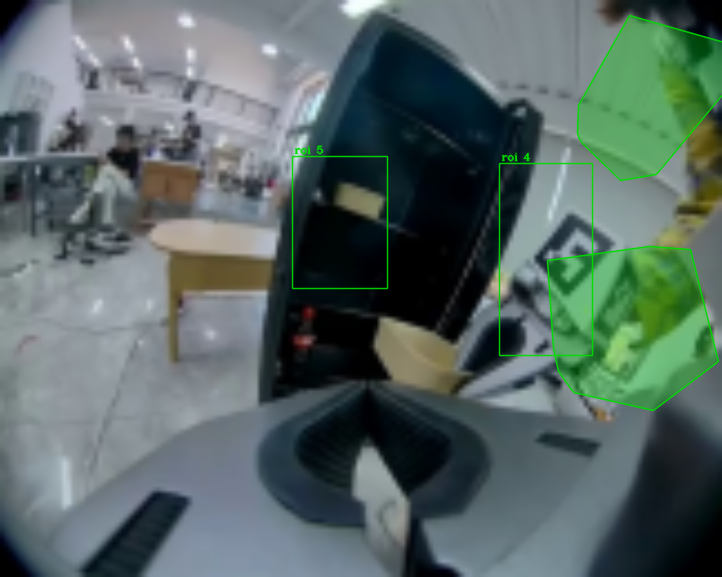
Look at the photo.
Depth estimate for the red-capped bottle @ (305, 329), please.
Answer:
18.0 in.
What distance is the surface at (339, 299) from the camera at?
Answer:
25.2 in.
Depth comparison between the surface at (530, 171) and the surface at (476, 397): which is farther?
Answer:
The surface at (530, 171).
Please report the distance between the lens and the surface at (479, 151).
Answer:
12.2 in.
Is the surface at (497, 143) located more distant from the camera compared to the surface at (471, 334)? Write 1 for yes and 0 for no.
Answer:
1
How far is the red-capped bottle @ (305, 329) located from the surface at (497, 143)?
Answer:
23.8 in.
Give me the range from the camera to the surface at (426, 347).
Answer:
11.9 in.
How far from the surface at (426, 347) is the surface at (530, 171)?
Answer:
15.3 in.
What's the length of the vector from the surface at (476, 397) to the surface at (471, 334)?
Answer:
2.6 in.
